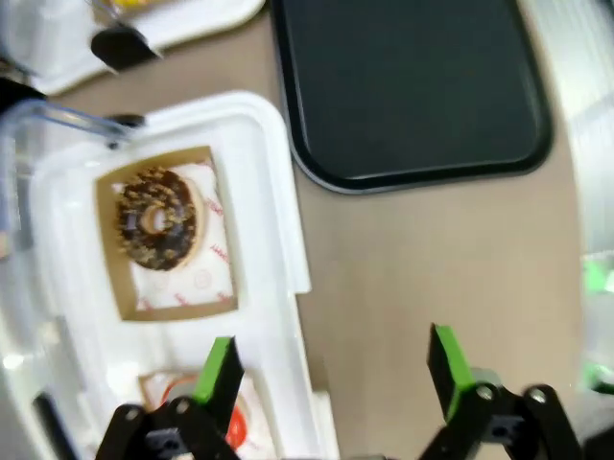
In terms of distance to the camera, which is greater: pixel column 528, row 104 or pixel column 96, row 407?
pixel column 96, row 407

How far is pixel column 199, row 46 from where the picture was taken in cm?
around 30.9 cm

distance from camera to pixel column 565, row 264 in cm?
around 29.4 cm

the camera and pixel column 441, row 311 less than 59 cm apart? Reply YES or NO.
YES

